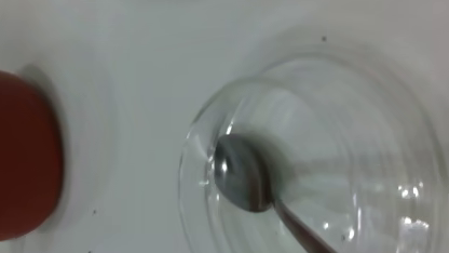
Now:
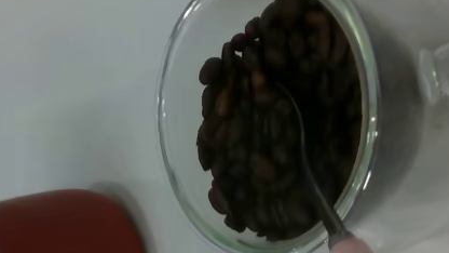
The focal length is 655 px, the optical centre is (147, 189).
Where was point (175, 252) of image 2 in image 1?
[79, 111]
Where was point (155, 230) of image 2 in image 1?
[62, 97]
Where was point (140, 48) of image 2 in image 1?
out of view
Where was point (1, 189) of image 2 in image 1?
out of view
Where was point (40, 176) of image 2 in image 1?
out of view
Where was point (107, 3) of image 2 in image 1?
out of view
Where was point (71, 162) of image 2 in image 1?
out of view
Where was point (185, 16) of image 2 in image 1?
out of view
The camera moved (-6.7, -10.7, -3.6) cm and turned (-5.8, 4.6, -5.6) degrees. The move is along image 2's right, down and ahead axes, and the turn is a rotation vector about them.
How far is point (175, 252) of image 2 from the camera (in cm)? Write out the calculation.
Same point in image 1: (79, 111)
Lens distortion: small
Corrected for the turn = (79, 111) rotated by (5.8, -4.6, 5.6) degrees = (35, 32)
Shift in y = 32 − 252 = -220 px
Pixels from centre = 32 − 189 = -157 px
Depth = (focal length × move down − pixels from centre × move ahead) ÷ shift = (655 × (-10.7) − (-157) × (-3.6)) ÷ (-220) = (-7008.5 − 565.2) ÷ (-220) = -7573.7 ÷ (-220) = 34.4 cm
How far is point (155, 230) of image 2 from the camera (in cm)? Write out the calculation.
Same point in image 1: (62, 97)
Lens distortion: small
Corrected for the turn = (62, 97) rotated by (5.8, -4.6, 5.6) degrees = (19, 16)
Shift in y = 16 − 230 = -214 px
Pixels from centre = 16 − 189 = -173 px
Depth = (focal length × move down − pixels from centre × move ahead) ÷ shift = (655 × (-10.7) − (-173) × (-3.6)) ÷ (-214) = (-7008.5 − 622.8) ÷ (-214) = -7631.3 ÷ (-214) = 35.7 cm
